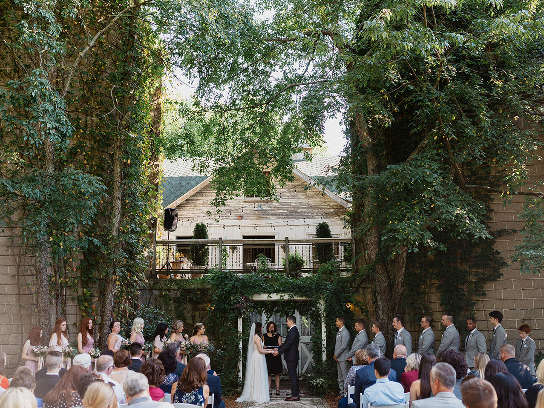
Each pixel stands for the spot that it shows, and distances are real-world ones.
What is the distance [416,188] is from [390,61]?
2.65m

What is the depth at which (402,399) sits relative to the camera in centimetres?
521

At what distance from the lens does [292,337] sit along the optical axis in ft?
38.2

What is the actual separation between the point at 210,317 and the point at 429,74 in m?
8.02

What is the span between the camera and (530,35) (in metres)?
9.31

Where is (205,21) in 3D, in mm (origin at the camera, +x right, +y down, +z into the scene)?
(-1402, -3835, 10574)

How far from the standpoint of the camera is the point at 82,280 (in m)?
10.9

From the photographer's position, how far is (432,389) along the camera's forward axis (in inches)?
169

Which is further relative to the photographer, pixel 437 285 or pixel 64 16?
pixel 437 285

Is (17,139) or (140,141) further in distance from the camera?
(140,141)

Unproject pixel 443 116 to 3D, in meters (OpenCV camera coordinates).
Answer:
(3.47, -1.76, 10.21)

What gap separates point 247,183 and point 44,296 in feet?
19.6

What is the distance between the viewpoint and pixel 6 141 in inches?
406

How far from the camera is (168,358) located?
603 cm

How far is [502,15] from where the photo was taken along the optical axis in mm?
9678

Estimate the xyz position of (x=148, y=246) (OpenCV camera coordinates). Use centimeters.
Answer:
(-330, 114, 1356)

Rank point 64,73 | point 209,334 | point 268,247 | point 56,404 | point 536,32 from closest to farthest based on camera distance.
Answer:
point 56,404, point 536,32, point 64,73, point 209,334, point 268,247

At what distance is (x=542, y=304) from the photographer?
1043cm

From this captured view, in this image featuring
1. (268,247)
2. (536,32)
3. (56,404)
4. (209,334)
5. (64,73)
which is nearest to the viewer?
(56,404)

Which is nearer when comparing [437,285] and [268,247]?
[437,285]

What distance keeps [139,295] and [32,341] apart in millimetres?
5138

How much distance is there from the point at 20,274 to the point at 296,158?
19015 mm

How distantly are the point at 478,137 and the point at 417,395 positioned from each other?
7.03 metres
